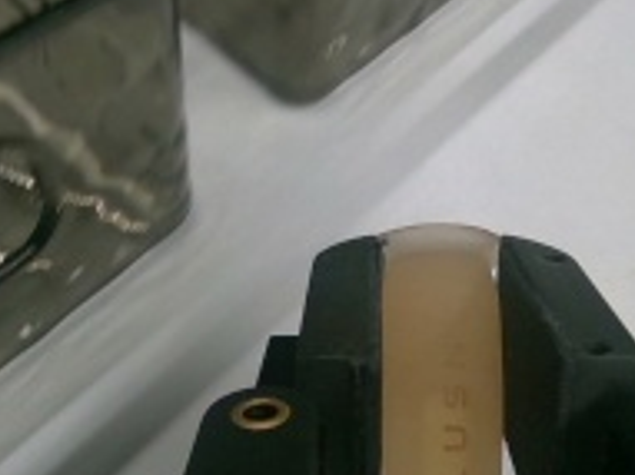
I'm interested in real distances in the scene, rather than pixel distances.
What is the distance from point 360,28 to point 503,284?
108 millimetres

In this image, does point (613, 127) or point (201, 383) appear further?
point (613, 127)

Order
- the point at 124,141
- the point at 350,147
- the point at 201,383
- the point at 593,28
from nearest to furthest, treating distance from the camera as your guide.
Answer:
the point at 124,141 → the point at 201,383 → the point at 350,147 → the point at 593,28

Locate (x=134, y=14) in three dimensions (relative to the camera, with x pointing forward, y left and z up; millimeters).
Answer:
(106, 26, 32)

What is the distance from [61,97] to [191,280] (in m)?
0.07

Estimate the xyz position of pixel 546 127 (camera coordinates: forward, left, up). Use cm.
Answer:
(19.5, -6.3, 3.0)

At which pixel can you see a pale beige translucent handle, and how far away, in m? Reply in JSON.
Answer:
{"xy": [440, 403], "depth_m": 0.077}

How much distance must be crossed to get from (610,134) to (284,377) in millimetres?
149

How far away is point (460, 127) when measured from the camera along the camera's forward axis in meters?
0.19

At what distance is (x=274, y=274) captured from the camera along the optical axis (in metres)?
0.17

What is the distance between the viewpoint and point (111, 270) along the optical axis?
15.7 centimetres

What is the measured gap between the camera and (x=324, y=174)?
18.1 centimetres

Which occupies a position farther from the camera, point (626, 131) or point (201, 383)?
point (626, 131)

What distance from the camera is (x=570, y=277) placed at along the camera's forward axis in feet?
0.27

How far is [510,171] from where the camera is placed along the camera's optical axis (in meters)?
0.19

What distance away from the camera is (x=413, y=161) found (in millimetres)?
186

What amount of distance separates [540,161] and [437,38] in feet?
0.16

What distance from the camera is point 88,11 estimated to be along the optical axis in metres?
0.10
